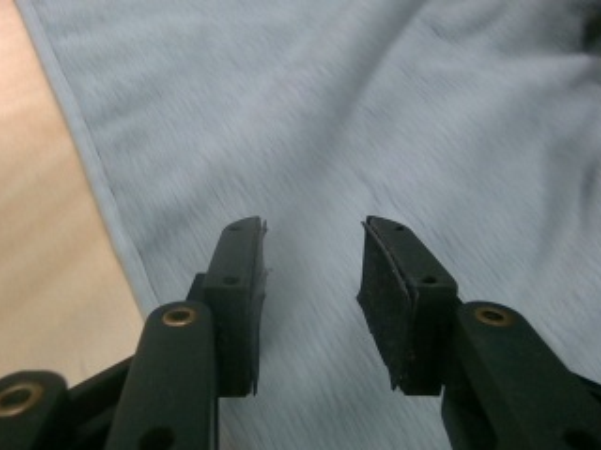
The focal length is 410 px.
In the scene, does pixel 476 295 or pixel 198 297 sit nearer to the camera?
pixel 198 297

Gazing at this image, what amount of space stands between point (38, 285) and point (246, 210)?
8.0 centimetres

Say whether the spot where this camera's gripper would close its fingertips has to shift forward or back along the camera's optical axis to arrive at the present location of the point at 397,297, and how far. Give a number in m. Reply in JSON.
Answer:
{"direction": "back", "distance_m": 0.030}

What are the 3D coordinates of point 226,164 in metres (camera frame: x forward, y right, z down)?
(0.175, -0.032, -0.026)

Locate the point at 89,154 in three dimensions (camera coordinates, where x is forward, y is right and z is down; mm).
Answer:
(163, -88, -29)

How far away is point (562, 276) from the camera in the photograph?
186mm

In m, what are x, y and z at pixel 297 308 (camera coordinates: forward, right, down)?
(0.153, -0.001, 0.031)

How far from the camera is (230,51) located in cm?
20.6

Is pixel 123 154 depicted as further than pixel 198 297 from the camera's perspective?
Yes

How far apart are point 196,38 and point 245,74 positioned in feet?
0.10

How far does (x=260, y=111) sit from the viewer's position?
0.627ft

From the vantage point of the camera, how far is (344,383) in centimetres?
14.3

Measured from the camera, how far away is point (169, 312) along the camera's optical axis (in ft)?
0.24

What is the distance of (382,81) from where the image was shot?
22.4cm

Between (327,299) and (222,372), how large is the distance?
0.08 metres

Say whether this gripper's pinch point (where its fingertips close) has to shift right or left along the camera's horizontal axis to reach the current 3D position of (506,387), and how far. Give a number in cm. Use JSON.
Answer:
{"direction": "right", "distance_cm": 2.6}

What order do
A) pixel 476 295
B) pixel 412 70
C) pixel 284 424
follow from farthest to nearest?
1. pixel 412 70
2. pixel 476 295
3. pixel 284 424

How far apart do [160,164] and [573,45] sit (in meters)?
0.28

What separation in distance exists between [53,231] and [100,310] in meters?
0.04

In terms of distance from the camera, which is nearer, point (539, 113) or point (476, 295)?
point (476, 295)

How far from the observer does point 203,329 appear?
0.07 metres

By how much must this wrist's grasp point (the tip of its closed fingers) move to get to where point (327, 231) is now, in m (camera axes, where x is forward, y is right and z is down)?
(0.058, 0.009, -0.005)

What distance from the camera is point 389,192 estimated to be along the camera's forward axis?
0.624 feet

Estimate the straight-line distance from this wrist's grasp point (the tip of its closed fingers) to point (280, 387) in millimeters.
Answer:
55

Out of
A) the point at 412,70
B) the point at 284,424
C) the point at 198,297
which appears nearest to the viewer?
the point at 198,297

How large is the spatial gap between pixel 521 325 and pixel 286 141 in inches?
5.26

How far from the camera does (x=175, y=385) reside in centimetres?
5.6
